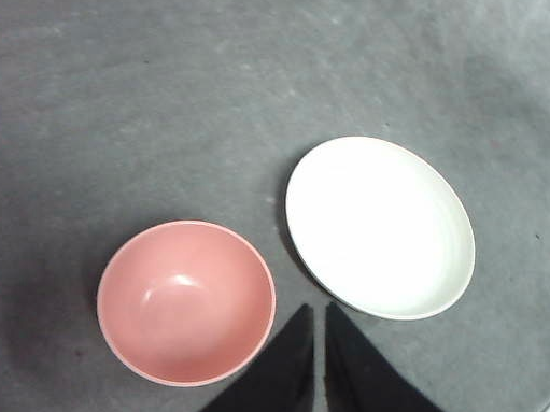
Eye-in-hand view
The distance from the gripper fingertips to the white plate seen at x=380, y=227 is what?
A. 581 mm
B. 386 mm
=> B
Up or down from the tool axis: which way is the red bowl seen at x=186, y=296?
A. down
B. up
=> A
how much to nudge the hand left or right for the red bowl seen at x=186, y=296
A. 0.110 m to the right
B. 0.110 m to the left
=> B
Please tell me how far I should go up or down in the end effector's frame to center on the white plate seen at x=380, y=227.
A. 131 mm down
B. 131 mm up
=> A
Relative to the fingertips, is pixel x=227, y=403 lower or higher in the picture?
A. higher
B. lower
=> B
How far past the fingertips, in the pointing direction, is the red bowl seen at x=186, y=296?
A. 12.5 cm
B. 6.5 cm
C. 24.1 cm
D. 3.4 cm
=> C
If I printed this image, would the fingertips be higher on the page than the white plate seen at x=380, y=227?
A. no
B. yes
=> A
